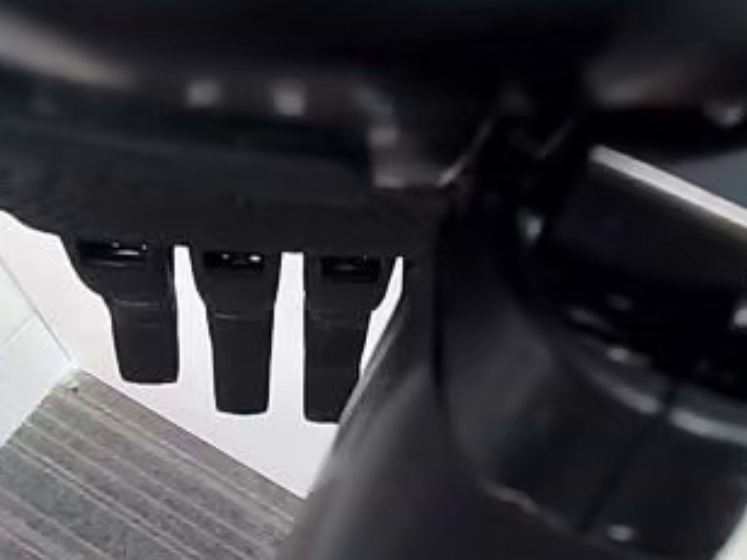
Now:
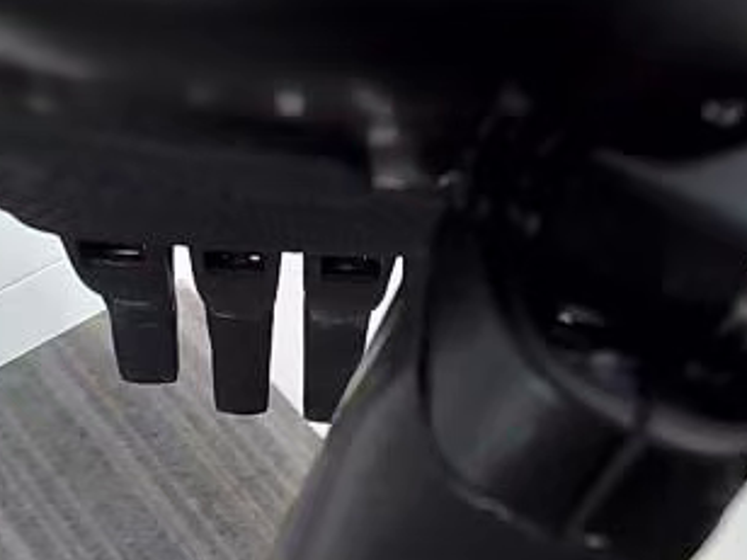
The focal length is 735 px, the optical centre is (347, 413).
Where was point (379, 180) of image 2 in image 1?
on the gripper
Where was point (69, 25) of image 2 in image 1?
on the gripper
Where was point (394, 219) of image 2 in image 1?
on the gripper
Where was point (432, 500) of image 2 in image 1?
on the gripper
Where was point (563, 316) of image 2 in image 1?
on the gripper
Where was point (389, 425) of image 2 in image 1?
on the gripper
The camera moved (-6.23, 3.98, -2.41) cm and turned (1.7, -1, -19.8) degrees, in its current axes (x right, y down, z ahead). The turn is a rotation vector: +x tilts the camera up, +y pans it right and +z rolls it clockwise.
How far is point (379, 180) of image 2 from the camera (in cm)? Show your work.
Same point in image 1: it moves with the camera, so can't triangulate
Estimated depth ~ 6.2 cm
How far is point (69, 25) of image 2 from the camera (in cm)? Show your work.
Same point in image 1: it moves with the camera, so can't triangulate
Estimated depth ~ 5.3 cm
